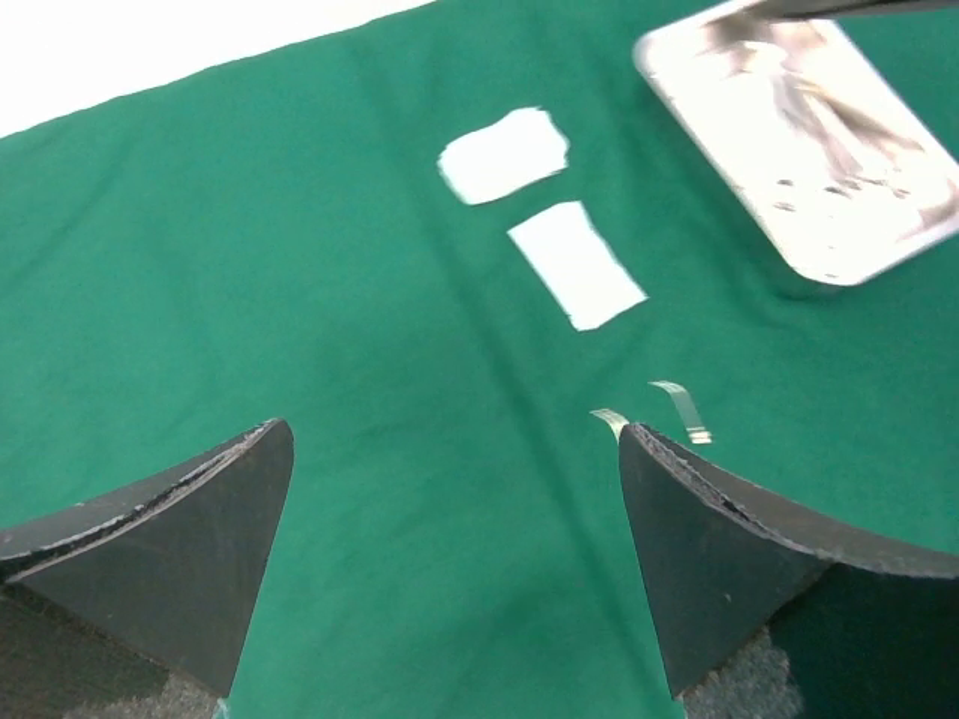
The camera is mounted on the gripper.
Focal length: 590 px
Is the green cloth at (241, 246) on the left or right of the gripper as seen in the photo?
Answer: Left.
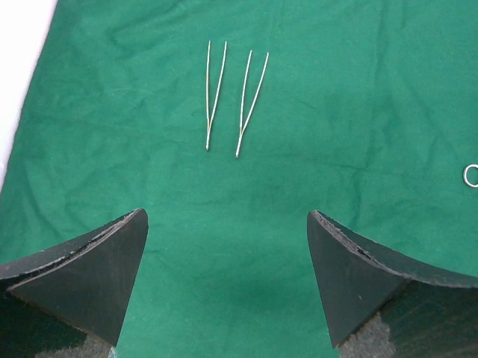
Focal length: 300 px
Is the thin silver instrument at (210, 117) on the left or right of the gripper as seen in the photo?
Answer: Left.
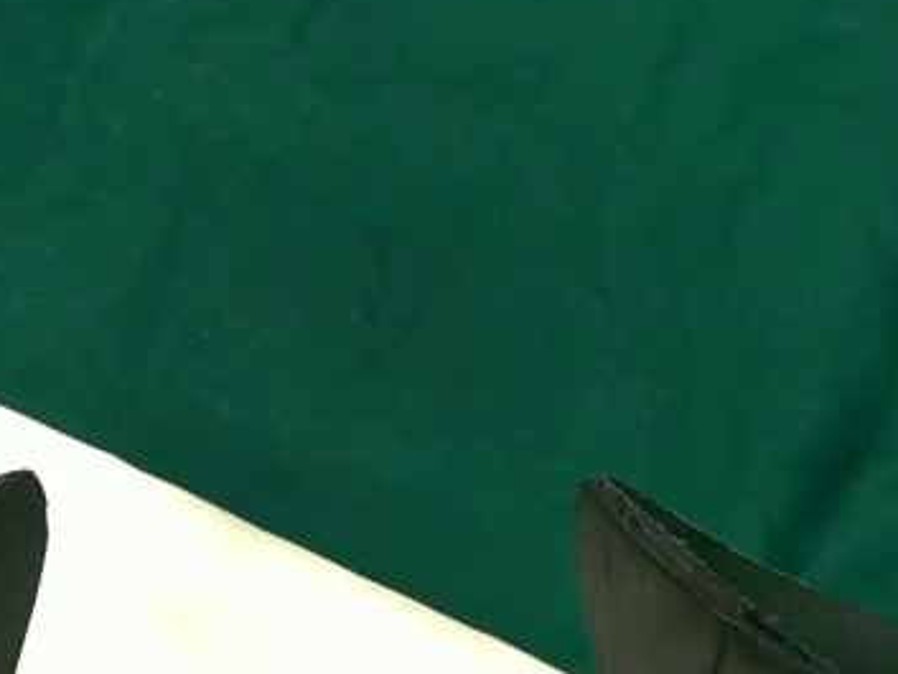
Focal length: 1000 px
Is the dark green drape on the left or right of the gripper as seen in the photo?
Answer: Right.
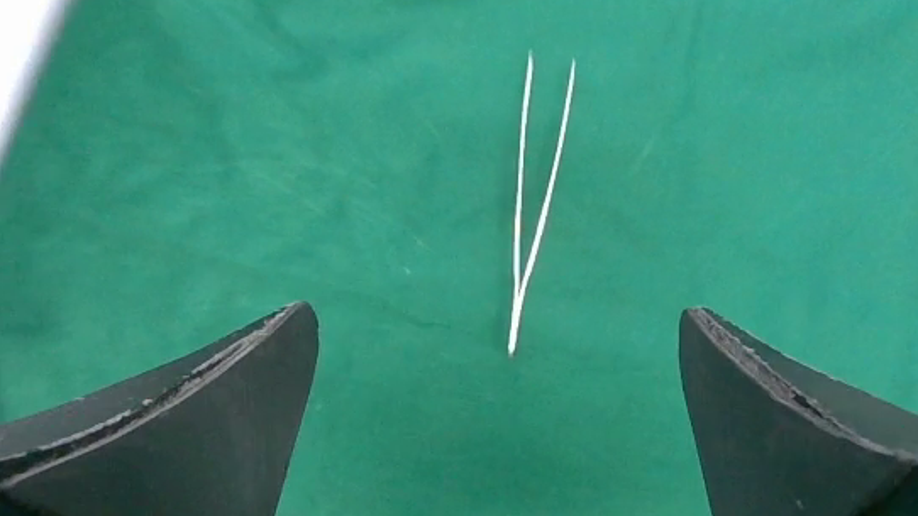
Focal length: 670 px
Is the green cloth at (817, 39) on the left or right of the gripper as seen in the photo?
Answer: Right.
